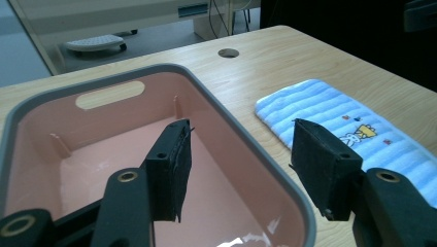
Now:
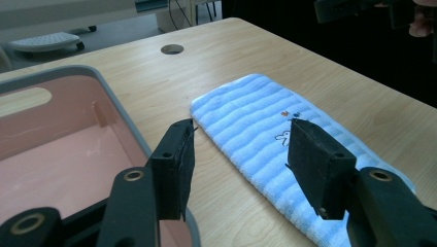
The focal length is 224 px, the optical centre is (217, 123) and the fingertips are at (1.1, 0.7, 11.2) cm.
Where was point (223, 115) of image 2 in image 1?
[286, 115]
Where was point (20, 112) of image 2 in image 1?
[120, 101]
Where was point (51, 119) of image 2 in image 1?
[140, 109]
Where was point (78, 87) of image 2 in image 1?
[166, 83]
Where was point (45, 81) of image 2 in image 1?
[143, 76]
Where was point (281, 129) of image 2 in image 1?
[344, 131]
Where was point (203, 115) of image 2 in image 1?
[269, 114]
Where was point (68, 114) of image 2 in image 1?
[153, 105]
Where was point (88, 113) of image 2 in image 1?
[168, 106]
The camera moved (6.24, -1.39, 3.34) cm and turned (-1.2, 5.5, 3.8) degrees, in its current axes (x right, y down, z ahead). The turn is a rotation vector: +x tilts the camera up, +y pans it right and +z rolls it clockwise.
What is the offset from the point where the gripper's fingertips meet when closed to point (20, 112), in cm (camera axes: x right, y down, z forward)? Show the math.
Same point in image 1: (120, 101)
Lens distortion: small
Without the rotation = (120, 101) rotated by (1.2, -5.5, -3.8) degrees = (92, 103)
Shift in x = 92 - 20 = 72 px
Pixels from centre = 92 - 217 = -125 px
Depth = (focal length × move right - pixels from centre × move ahead) / shift = (224 × 6.24 - (-125) × 3.34) / 72 = (1397.76 - (-417.5)) / 72 = 1815.26 / 72 = 25.2 cm
Right of the camera ≈ -22.5 cm
Down from the camera ≈ -1.2 cm
Offset = (right, down, depth) - fingertips = (-22.5, -1.2, 25.2) - (1.1, 0.7, 11.2) = (-23.6, -1.9, 14.0) cm
Is that point where the fingertips would close? no
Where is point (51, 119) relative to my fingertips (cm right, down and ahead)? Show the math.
Same point in image 1: (140, 109)
Lens distortion: small
Without the rotation = (140, 109) rotated by (1.2, -5.5, -3.8) degrees = (114, 110)
Shift in x = 114 - 51 = 63 px
Pixels from centre = 114 - 217 = -103 px
Depth = (focal length × move right - pixels from centre × move ahead) / shift = (224 × 6.24 - (-103) × 3.34) / 63 = (1397.76 - (-344.02)) / 63 = 1741.78 / 63 = 27.6 cm
Right of the camera ≈ -20.8 cm
Down from the camera ≈ -0.4 cm
Offset = (right, down, depth) - fingertips = (-20.8, -0.4, 27.6) - (1.1, 0.7, 11.2) = (-21.9, -1.1, 16.4) cm
Is that point where the fingertips would close? no
